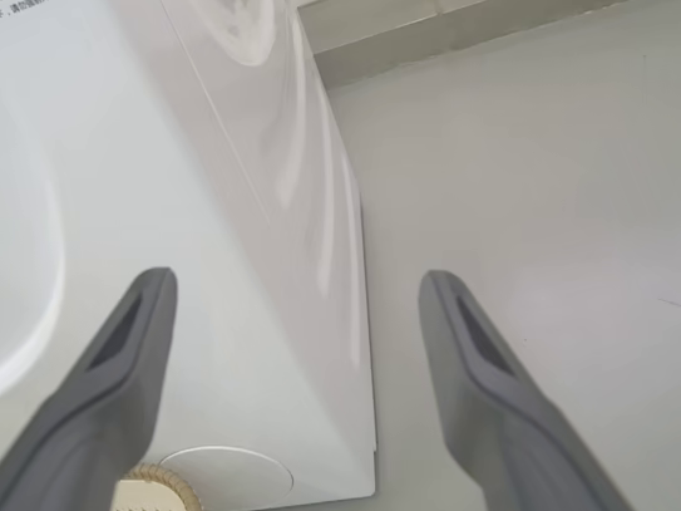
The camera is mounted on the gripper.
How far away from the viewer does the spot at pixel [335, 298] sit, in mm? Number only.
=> 532
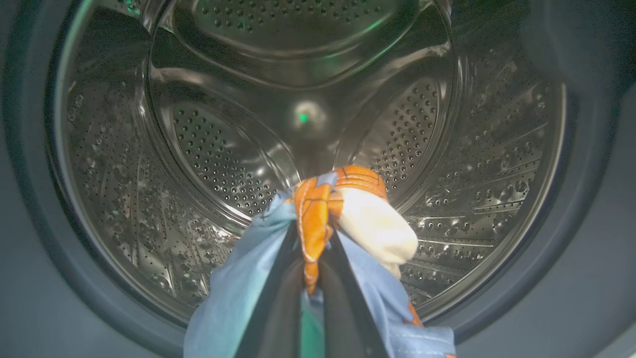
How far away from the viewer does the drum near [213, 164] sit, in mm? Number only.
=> 404
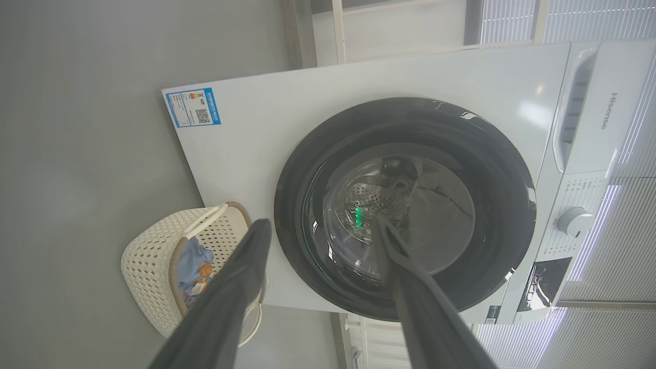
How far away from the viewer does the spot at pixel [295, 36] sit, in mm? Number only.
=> 1080
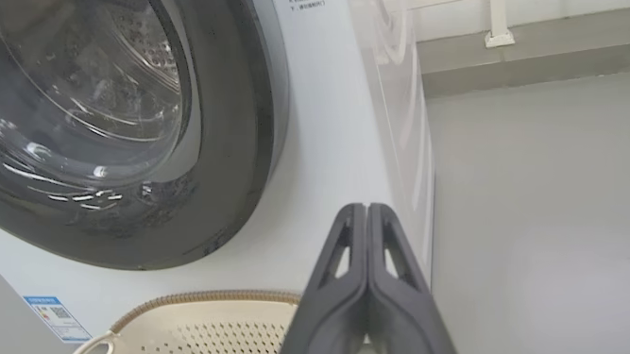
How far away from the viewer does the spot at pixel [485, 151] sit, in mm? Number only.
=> 954
